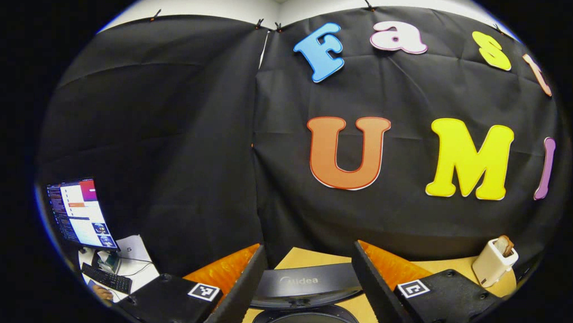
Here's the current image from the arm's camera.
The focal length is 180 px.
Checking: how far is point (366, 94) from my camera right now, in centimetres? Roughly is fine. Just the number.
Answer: 53
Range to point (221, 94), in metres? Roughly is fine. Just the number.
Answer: 0.67
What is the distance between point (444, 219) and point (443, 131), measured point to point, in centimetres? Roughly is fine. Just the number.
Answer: 33
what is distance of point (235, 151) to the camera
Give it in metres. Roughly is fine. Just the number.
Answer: 0.74
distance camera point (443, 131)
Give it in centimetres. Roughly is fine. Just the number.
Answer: 37
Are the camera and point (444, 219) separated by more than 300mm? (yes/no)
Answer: yes
